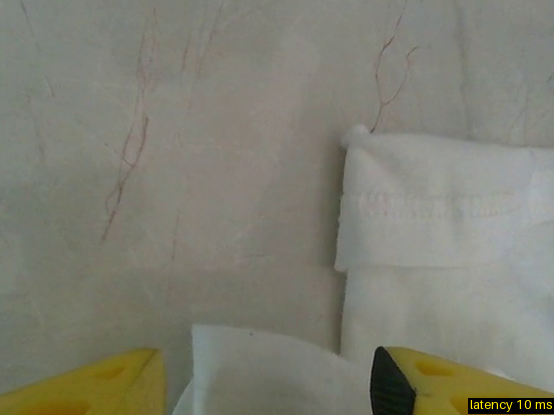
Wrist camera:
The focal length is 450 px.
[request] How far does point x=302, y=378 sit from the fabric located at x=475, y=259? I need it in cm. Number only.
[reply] 5.9
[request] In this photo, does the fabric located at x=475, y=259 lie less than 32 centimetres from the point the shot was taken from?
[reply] Yes
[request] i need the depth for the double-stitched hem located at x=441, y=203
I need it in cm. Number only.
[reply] 12.5
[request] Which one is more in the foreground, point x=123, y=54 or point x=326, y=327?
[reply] point x=123, y=54
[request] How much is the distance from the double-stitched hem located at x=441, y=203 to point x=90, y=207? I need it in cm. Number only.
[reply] 9.1
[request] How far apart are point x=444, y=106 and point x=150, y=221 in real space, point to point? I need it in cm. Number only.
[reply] 10.0
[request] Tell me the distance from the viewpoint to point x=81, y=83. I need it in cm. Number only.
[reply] 10.4
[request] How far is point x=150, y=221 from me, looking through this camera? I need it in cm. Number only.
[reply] 11.1
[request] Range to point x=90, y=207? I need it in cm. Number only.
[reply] 10.5
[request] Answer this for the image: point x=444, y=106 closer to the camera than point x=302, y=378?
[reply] No
